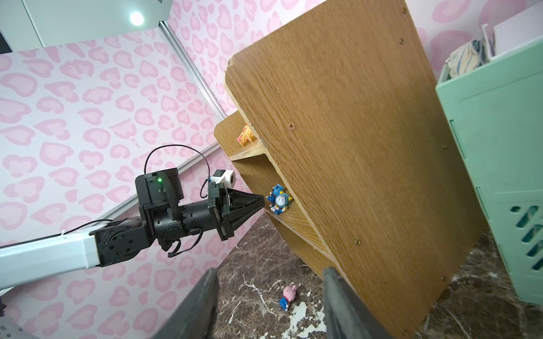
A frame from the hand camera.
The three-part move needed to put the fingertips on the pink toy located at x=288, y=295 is 4.0 cm to the right, 33.1 cm down and 19.9 cm forward.
